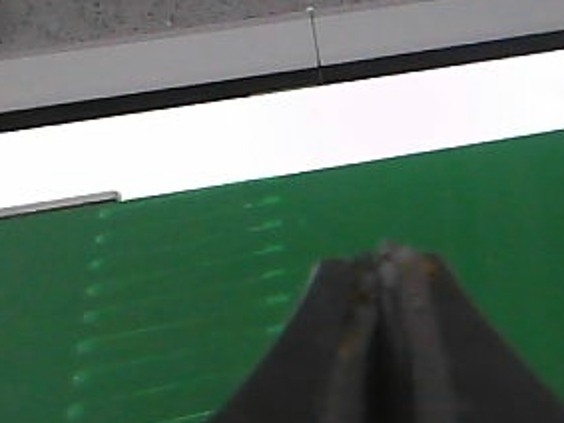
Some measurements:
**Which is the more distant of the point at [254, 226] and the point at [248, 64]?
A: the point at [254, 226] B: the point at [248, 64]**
B: the point at [248, 64]

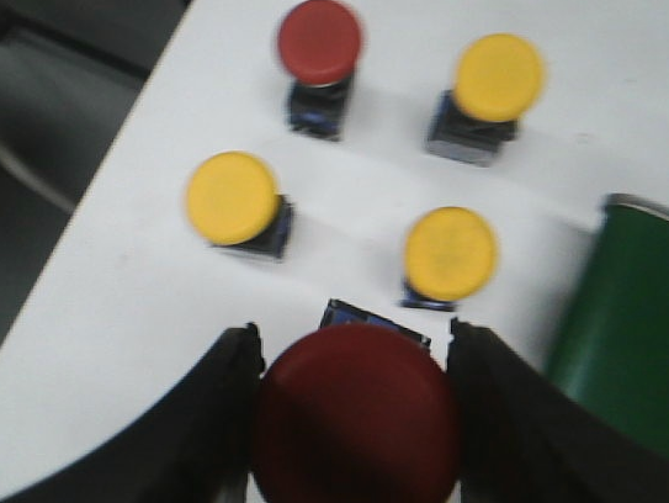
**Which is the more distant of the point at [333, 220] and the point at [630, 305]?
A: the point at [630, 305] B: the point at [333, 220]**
B: the point at [333, 220]

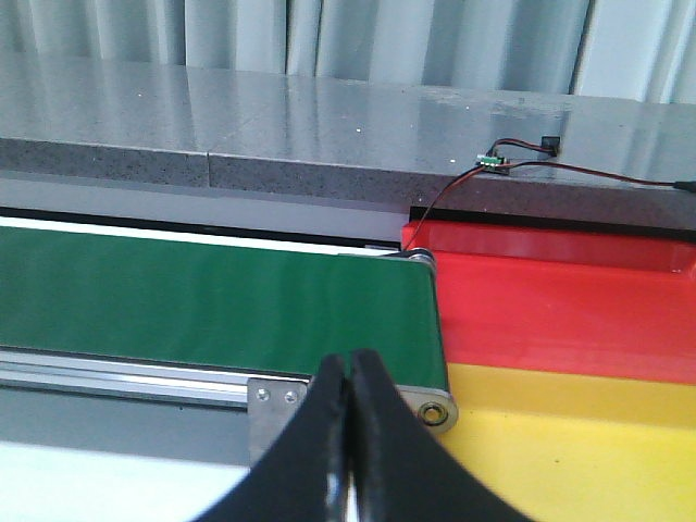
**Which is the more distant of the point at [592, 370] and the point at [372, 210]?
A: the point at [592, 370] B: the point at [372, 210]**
B: the point at [372, 210]

